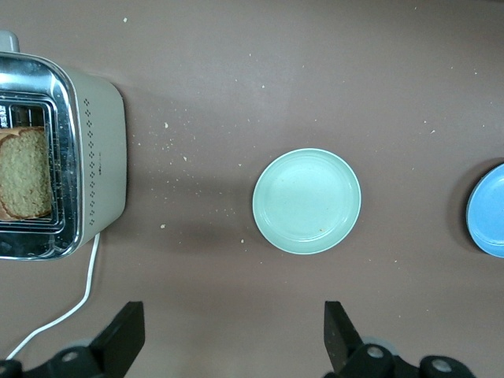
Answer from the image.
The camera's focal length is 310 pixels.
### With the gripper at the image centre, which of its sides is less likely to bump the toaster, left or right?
right

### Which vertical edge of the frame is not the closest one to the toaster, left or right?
right

